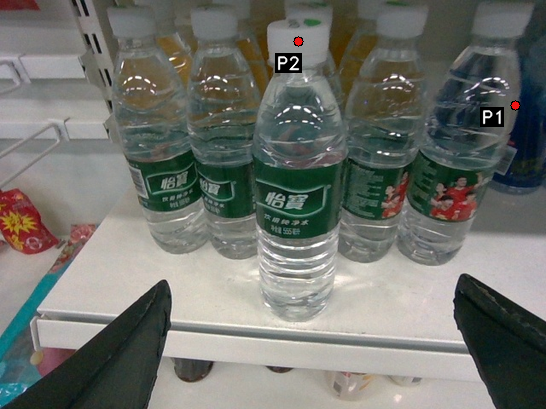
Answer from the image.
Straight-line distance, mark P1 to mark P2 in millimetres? 181 millimetres
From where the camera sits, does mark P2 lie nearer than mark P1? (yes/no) yes
